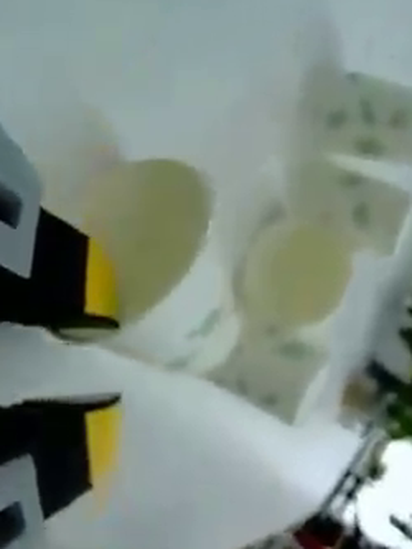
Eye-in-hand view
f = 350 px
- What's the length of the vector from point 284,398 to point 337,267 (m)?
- 0.087 meters.
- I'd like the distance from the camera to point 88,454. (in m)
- 0.085 meters.
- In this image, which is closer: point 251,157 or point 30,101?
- Point 30,101.
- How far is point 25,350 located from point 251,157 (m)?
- 0.164 meters.
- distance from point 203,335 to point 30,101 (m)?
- 0.116 meters.
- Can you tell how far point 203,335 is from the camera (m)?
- 0.132 meters.
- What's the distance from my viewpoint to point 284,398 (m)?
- 0.191 meters.
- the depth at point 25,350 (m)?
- 0.146 meters.
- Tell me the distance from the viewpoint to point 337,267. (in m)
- 0.208 meters.
